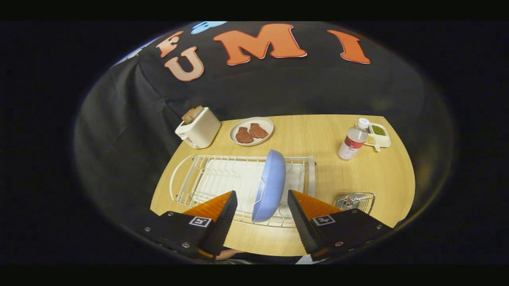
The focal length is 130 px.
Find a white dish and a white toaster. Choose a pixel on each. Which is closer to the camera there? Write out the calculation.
White dish: pixel (264, 121), depth ≈ 55.4 cm
White toaster: pixel (197, 132), depth ≈ 47.1 cm
Compare the depths: 47.1 < 55.4
Closer to the camera: white toaster
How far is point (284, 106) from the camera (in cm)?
59.6
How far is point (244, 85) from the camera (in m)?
0.508
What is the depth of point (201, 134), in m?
0.495
